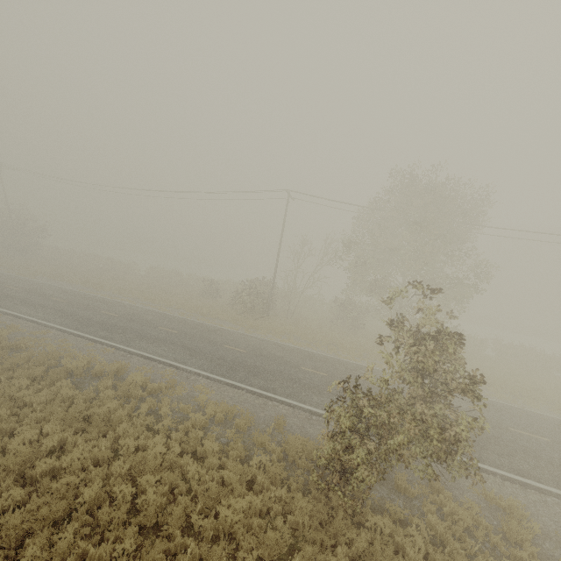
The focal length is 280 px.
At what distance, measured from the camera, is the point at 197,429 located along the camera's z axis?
9.26 m

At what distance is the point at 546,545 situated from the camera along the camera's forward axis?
7523 millimetres

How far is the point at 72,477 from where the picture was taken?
6.73m

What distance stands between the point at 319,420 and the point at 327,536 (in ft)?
15.1

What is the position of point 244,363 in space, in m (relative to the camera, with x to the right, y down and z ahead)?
(-1.95, 4.54, 15.38)

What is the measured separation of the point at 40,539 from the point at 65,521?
62cm

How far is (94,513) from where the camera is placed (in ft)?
21.8

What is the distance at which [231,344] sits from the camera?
706 inches

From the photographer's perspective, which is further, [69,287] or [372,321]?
[372,321]

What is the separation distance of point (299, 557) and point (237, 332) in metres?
15.2

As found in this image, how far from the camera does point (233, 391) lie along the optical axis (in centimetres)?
1273

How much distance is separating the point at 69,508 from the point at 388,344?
21.9 metres

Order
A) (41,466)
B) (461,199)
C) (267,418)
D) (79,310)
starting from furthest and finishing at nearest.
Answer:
(461,199) > (79,310) > (267,418) > (41,466)

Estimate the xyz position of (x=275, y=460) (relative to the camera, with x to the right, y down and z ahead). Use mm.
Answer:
(-150, 5594, 8711)

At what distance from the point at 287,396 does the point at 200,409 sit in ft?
12.8

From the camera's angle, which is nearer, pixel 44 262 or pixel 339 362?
pixel 339 362

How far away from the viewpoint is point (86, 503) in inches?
266

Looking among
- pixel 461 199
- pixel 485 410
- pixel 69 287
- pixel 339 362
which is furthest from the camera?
pixel 69 287

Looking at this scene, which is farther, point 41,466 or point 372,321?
point 372,321

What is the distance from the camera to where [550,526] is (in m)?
8.16
